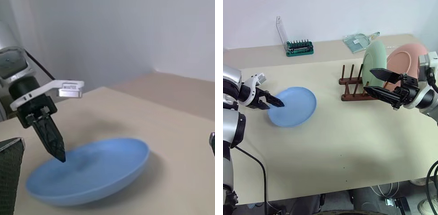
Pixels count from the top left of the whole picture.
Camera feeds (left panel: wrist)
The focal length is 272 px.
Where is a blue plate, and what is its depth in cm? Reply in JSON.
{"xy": [90, 172], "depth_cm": 42.9}
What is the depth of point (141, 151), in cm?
41.2
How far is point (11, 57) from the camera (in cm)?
39.9
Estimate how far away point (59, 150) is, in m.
0.42
